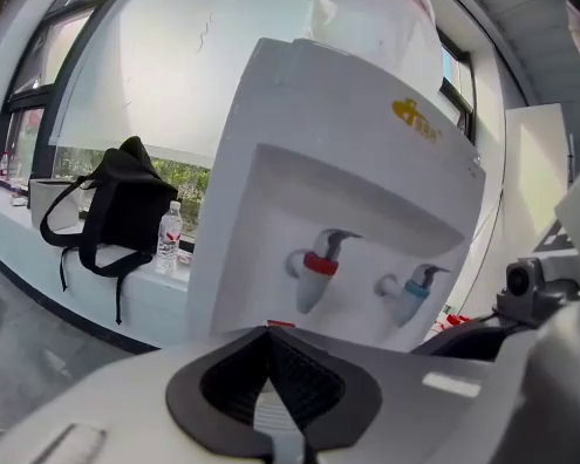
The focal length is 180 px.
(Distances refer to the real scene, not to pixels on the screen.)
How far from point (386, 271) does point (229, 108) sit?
35.12 inches

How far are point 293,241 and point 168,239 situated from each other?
51.9 cm

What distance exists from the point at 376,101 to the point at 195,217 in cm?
86.8

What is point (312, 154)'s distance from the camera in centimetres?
12.5

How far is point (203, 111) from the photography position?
67.7 cm

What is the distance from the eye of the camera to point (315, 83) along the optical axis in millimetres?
114

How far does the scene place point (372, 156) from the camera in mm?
132

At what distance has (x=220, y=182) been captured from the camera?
0.117 m

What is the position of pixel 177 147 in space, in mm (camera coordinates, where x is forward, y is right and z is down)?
(690, -515, -409)

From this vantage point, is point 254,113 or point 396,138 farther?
point 396,138

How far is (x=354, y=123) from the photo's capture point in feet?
0.406

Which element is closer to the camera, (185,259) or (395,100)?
(395,100)

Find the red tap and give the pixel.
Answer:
(316, 267)

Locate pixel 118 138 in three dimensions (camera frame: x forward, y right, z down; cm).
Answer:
(59.7, -84.0, -49.3)

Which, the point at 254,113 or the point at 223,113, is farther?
the point at 223,113

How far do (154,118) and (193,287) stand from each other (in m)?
0.961

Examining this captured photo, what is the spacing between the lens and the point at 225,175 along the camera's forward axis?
0.382 feet

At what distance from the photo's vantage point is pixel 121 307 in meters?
0.426
